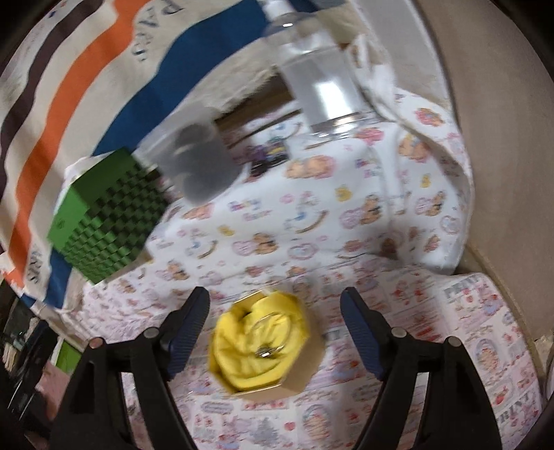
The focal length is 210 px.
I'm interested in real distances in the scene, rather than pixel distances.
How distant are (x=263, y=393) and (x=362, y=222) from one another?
0.671 feet

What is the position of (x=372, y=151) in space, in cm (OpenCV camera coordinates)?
(9.1, -7.7, 17.2)

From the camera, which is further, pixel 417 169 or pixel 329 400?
pixel 417 169

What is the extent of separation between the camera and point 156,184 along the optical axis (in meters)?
0.310

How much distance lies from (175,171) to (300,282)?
0.205 meters

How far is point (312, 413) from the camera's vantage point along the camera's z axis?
0.139m

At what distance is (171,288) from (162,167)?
18.7 centimetres

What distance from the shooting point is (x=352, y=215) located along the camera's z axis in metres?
0.222

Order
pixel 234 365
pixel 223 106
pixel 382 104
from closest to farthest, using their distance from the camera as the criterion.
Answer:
1. pixel 382 104
2. pixel 234 365
3. pixel 223 106

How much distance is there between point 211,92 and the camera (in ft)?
0.674

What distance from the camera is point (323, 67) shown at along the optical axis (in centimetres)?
16.5

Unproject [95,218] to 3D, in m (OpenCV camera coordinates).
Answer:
(-0.216, -0.018, 0.186)

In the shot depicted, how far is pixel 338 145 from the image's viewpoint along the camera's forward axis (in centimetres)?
18.2

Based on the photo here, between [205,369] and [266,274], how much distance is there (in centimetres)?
15.8

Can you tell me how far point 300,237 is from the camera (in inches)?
9.38

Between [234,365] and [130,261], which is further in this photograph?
[130,261]

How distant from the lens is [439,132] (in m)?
0.142

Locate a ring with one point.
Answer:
(267, 352)
